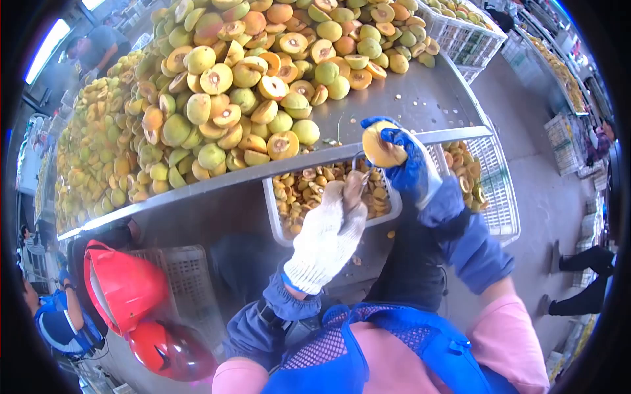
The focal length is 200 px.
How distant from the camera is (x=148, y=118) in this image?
298 mm

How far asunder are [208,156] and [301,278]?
0.943ft

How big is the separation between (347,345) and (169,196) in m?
0.46

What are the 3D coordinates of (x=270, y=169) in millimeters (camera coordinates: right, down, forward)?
(-84, -47, 374)

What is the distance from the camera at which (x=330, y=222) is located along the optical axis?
23.1 centimetres

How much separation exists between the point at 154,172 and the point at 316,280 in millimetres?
432

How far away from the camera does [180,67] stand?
0.940 ft

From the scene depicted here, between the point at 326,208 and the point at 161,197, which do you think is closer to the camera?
the point at 326,208

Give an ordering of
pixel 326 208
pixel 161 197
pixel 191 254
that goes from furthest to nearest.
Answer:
pixel 191 254
pixel 161 197
pixel 326 208

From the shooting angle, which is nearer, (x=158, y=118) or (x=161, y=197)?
(x=158, y=118)

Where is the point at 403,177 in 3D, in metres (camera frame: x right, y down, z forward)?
(0.128, -0.024, 0.275)

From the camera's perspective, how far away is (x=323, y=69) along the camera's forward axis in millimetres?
394

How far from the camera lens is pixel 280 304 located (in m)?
0.23

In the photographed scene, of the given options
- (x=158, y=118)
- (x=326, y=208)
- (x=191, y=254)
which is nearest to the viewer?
(x=326, y=208)

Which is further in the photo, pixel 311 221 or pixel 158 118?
pixel 158 118

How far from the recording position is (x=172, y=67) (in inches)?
11.09

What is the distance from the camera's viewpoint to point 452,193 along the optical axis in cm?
22.7

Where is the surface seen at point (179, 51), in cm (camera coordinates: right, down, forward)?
(-29.0, -30.7, 27.8)

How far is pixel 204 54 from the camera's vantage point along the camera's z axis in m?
0.27

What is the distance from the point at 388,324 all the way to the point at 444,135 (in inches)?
15.36

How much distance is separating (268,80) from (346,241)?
1.128ft

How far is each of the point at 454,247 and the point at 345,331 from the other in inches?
8.36

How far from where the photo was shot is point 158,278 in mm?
493
